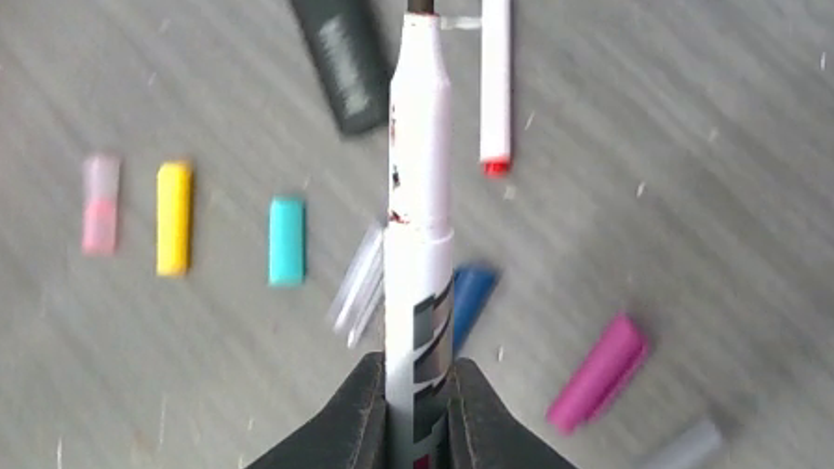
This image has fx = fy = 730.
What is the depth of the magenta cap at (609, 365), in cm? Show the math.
True size ≈ 4.0 cm
Edges: (564, 430), (636, 328)
Size in pixels = √((636 − 564)² + (430 − 328)²) = 125 px
Distance = focal length × true size / size in pixels = 730 × 4.0 / 125 = 23.4 cm
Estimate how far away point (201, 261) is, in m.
0.29
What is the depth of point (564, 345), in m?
0.24
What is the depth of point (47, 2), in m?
0.32
